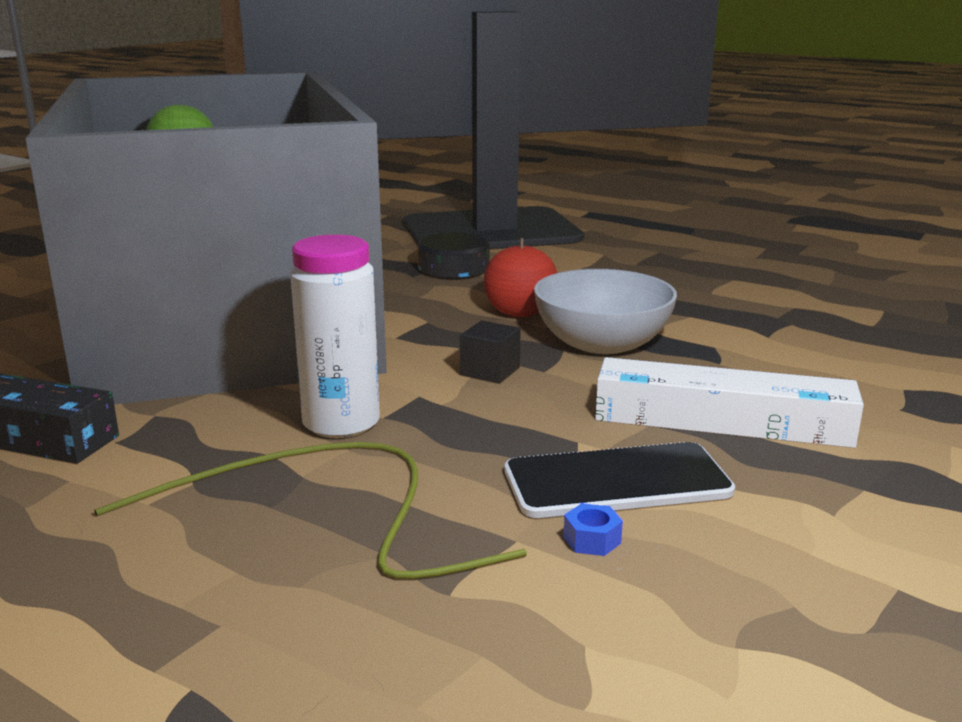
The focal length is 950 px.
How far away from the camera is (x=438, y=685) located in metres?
0.487

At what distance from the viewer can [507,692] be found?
0.482 metres

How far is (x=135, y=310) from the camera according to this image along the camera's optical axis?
766 mm

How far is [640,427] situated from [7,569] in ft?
1.495

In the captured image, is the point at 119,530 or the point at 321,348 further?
the point at 321,348

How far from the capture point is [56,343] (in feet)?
2.999

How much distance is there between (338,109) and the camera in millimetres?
872

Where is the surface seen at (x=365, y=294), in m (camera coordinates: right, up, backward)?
(-0.085, 0.049, -0.699)

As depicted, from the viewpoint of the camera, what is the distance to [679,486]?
2.145ft

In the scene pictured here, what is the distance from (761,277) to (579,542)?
61.3cm

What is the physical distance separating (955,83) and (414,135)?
221.7cm

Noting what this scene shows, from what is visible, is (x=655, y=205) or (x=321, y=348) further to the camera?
(x=655, y=205)

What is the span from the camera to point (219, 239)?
76.4 cm

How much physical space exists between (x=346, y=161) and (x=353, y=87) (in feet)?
1.438

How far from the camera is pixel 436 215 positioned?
1327mm

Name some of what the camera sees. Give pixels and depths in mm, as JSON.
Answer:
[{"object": "jar", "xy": [335, 334], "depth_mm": 696}, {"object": "nut", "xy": [592, 529], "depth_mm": 589}]

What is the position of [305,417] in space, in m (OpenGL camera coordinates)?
(-0.135, -0.044, -0.736)

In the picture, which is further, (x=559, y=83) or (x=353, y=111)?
(x=559, y=83)
